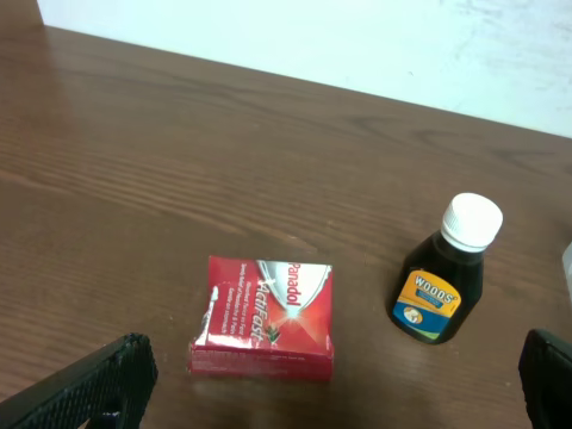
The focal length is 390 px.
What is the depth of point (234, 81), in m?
0.556
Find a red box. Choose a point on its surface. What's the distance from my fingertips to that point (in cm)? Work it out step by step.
Where the fingertips would meet: at (324, 352), depth: about 9.5 cm
Red box: at (266, 325), depth: about 23.4 cm
Ahead = object depth - fingertip depth = 23.4 - 9.5 = 13.9 cm
Right of the fingertips: about -3.6 cm
Down from the fingertips: about 3.3 cm
Total distance = sqrt(ahead^2 + right^2 + down^2) = sqrt(13.9^2 + (-3.6)^2 + 3.3^2) = 14.7 cm
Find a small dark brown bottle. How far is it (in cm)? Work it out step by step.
Location: (437, 293)
Edges: (419, 246), (481, 290)
Apparent span = sqrt((481 - 419)^2 + (290 - 246)^2) = 76 px
Real span: about 4.7 cm
Distance from the camera = focal length * real span / apparent span = 390 * 4.7 / 76 = 24.1 cm
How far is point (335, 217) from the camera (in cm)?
36.7
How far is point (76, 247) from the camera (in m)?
0.297
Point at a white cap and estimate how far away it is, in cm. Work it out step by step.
Location: (472, 221)
Edges: (458, 248), (484, 197)
Apparent span = sqrt((484 - 458)^2 + (248 - 197)^2) = 57 px
Real span: about 3.4 cm
Distance from the camera = focal length * real span / apparent span = 390 * 3.4 / 57 = 23.3 cm
